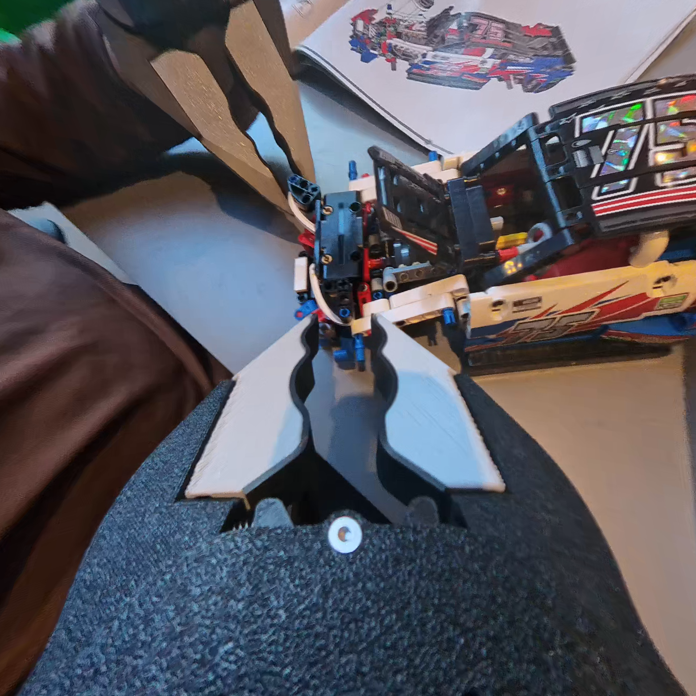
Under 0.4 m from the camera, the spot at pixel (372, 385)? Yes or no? Yes
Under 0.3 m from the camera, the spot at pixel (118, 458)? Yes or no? Yes
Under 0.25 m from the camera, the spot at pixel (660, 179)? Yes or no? Yes
